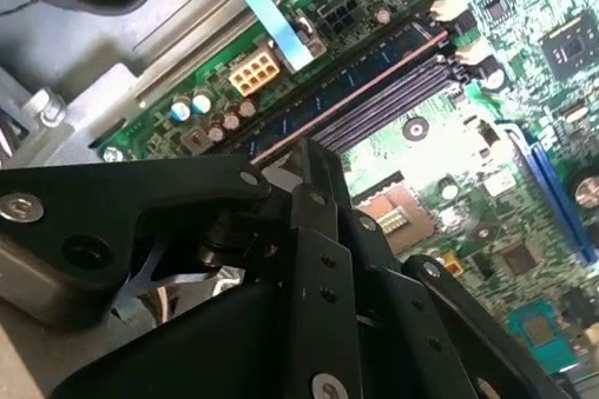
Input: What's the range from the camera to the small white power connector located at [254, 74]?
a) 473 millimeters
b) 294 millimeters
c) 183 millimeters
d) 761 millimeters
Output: c
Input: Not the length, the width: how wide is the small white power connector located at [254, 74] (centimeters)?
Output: 1.3 centimeters.
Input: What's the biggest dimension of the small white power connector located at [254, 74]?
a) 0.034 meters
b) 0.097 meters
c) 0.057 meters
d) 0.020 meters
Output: d
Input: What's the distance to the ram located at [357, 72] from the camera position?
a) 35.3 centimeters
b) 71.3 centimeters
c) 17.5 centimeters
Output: c
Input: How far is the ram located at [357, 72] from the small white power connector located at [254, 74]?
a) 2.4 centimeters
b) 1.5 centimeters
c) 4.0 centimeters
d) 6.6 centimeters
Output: c
